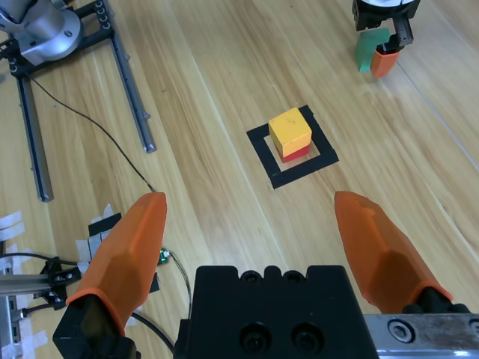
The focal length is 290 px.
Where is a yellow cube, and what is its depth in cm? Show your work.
Position in the image: (290, 131)
Endpoints: (281, 114), (299, 149)
Apparent size = √((299 − 281)² + (149 − 114)²) = 39 px
Real size ≈ 5.0 cm
Distance from the camera = focal length × real size / apparent size = 290 × 5.0 / 39 = 37.2 cm
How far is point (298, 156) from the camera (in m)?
0.422
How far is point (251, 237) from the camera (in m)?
0.409
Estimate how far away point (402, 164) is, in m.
0.403
